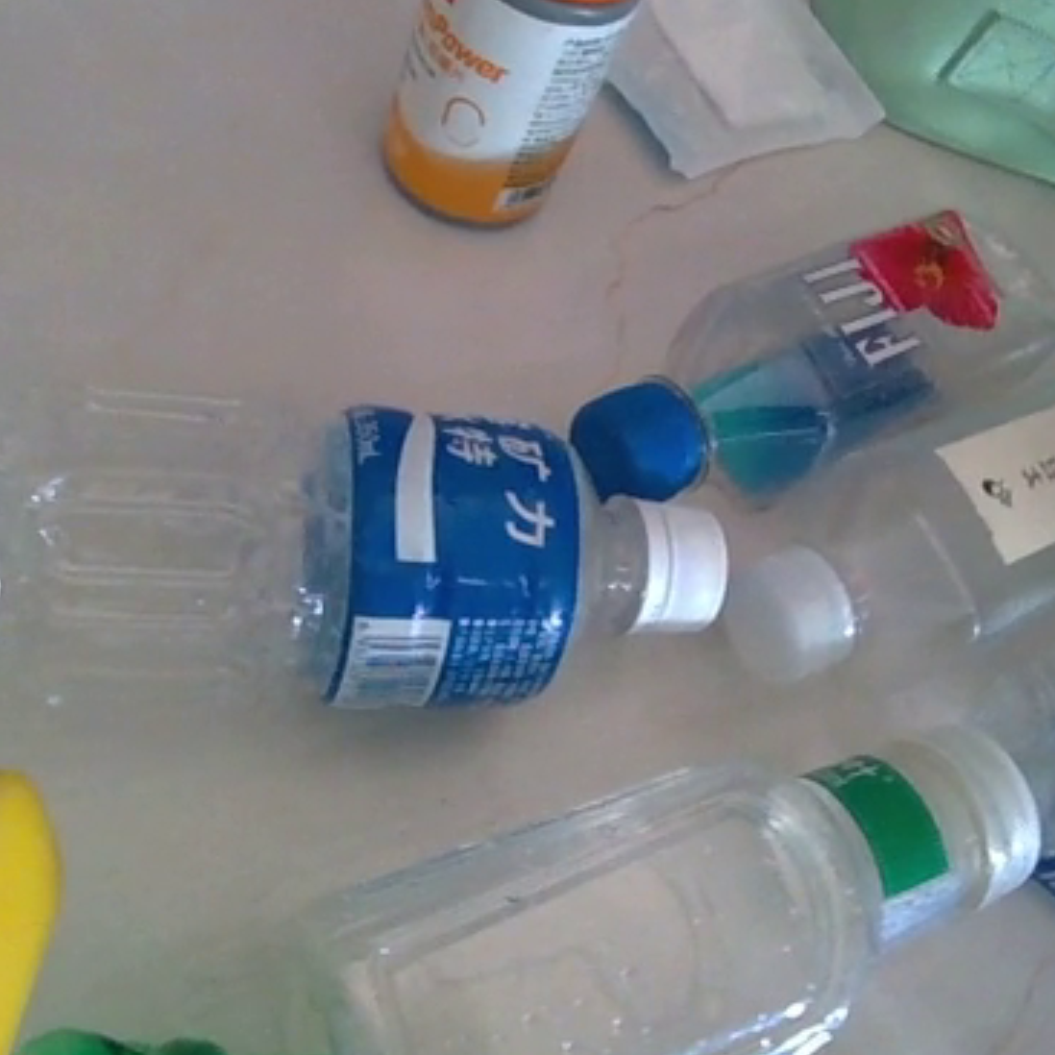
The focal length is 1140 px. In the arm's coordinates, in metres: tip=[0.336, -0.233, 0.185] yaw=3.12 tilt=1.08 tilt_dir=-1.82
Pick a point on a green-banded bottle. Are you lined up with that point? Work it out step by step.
Green-banded bottle: pixel (543, 958)
Where the gripper would land if it went straight down: (351, 986)
Gap right in the image ≈ 0.032 m
Gap up in the image ≈ 0.006 m
Image right, in the arm's axes = (cos(yaw), sin(yaw)) = (cos(3.12), sin(3.12)) = (-1.000, 0.022)
Image up, in the arm's axes = (-sin(yaw), cos(yaw)) = (-0.022, -1.000)
Move = gap right * image right + gap up * image up = 0.032 * (-1.000, 0.022) + 0.006 * (-0.022, -1.000) = (-0.032, -0.005) m
Goal = tip + move = (0.336, -0.233) + (-0.032, -0.005) = (0.304, -0.238) m
Distance to move = sqrt((-0.032)^2 + (-0.005)^2) = 0.032 m
Lined up (within 0.02 m)? 0.032 >= 0.02, so no
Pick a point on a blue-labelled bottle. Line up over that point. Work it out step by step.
Blue-labelled bottle: pixel (341, 557)
Where the gripper would land if it went straight down: (351, 986)
Gap right in the image ≈ -0.011 m
Gap up in the image ≈ 0.071 m
Image right, in the arm's axes = (cos(yaw), sin(yaw)) = (cos(3.12), sin(3.12)) = (-1.000, 0.022)
Image up, in the arm's axes = (-sin(yaw), cos(yaw)) = (-0.022, -1.000)
Move = gap right * image right + gap up * image up = -0.011 * (-1.000, 0.022) + 0.071 * (-0.022, -1.000) = (0.009, -0.071) m
Goal = tip + move = (0.336, -0.233) + (0.009, -0.071) = (0.345, -0.304) m
Distance to move = sqrt(0.009^2 + (-0.071)^2) = 0.072 m
Lined up before moving (within 0.02 m)? 0.072 >= 0.02, so no
